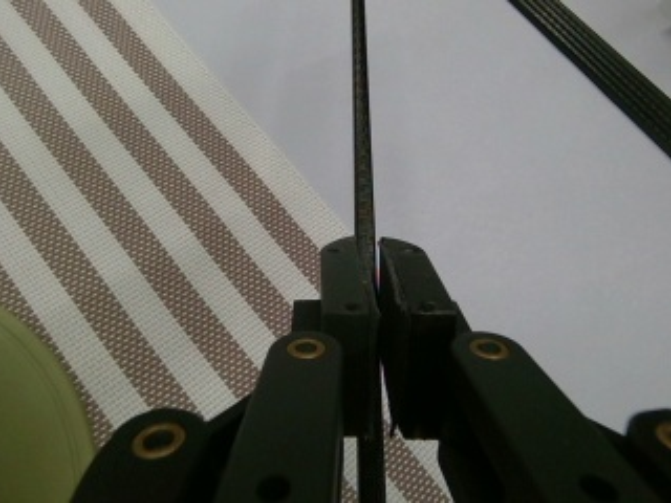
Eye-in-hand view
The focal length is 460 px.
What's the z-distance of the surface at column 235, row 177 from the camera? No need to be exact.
7 in
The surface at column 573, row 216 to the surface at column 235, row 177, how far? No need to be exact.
6 in
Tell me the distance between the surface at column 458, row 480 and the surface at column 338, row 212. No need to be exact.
5 in
